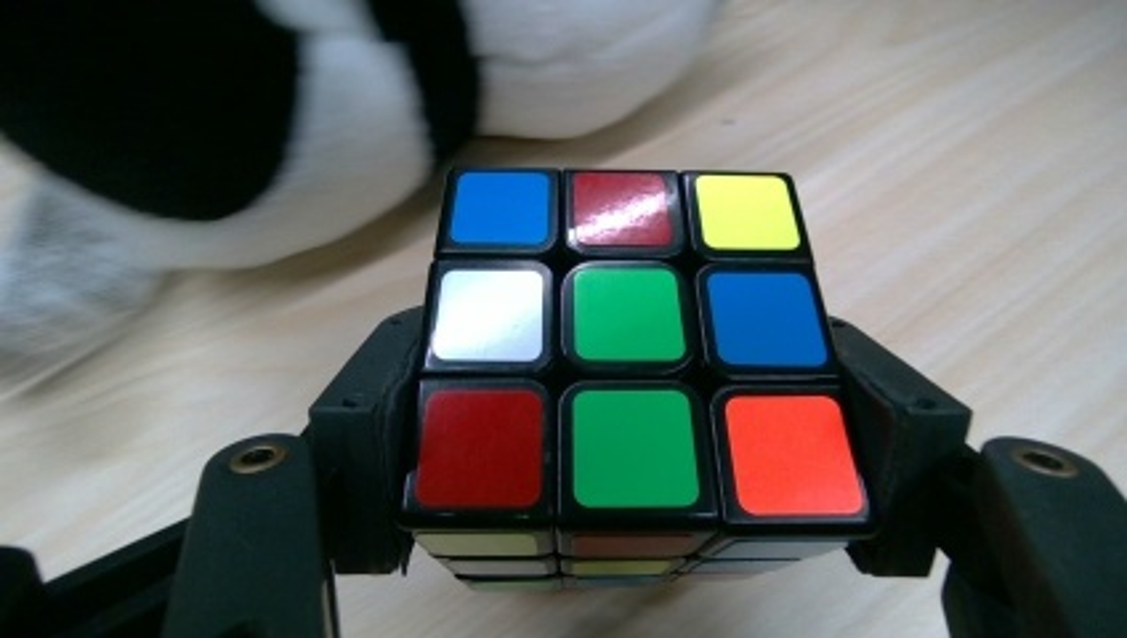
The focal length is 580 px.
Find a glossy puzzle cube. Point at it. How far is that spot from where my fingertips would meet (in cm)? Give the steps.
Where the fingertips would meet: at (612, 357), depth ~ 11.4 cm
Glossy puzzle cube: at (631, 458), depth ~ 6.1 cm
Forward = object depth - fingertip depth = 6.1 - 11.4 = -5.3 cm
Right of the fingertips ~ -0.2 cm
Down from the fingertips ~ 0.7 cm
Straight-line distance = sqrt(forward**2 + right**2 + down**2) = sqrt((-5.3)**2 + (-0.2)**2 + 0.7**2) = 5.3 cm
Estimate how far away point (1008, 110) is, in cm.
21.2
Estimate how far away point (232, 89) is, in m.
0.116
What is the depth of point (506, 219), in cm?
7.7
